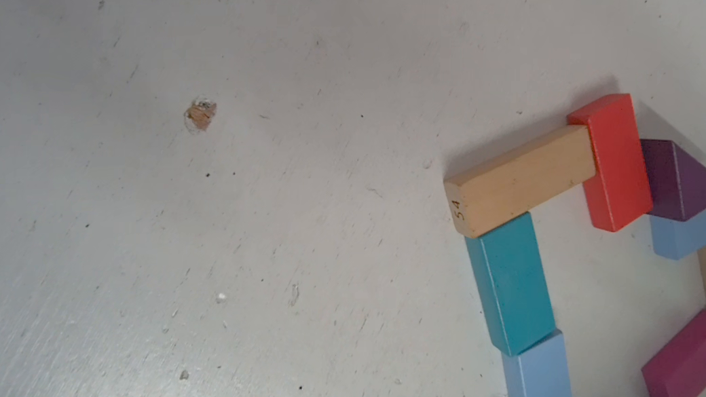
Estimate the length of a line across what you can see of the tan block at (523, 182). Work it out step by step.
True span ≈ 2.8 cm
Edge pixels: (509, 151), (534, 206)
Span in pixels = √((534 − 509)² + (206 − 151)²) = 60 px
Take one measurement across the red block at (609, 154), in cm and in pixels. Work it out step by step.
True span ≈ 6.5 cm
Edge pixels: (597, 99), (626, 225)
Span in pixels = √((626 − 597)² + (225 − 99)²) = 129 px
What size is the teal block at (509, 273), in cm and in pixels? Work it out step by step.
True span ≈ 6.0 cm
Edge pixels: (498, 227), (528, 347)
Span in pixels = √((528 − 498)² + (347 − 227)²) = 124 px
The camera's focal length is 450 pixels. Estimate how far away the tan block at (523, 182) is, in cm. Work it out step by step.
Depth = focal length × true span ÷ span in pixels = 450 × 2.8 ÷ 60 = 21.0 cm
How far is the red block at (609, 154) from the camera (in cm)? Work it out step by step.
Depth = focal length × true span ÷ span in pixels = 450 × 6.5 ÷ 129 = 22.7 cm
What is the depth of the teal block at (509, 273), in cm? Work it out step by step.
Depth = focal length × true span ÷ span in pixels = 450 × 6.0 ÷ 124 = 21.8 cm
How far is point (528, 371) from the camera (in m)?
0.224
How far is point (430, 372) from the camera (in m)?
0.219
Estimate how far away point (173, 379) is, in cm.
17.5
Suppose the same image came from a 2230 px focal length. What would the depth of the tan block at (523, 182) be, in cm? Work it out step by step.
Depth = focal length × true span ÷ span in pixels = 2230 × 2.8 ÷ 60 = 104.1 cm
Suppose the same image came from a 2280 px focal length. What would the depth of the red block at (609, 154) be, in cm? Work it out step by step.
Depth = focal length × true span ÷ span in pixels = 2280 × 6.5 ÷ 129 = 114.9 cm
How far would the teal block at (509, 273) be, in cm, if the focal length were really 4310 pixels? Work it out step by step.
Depth = focal length × true span ÷ span in pixels = 4310 × 6.0 ÷ 124 = 208.5 cm
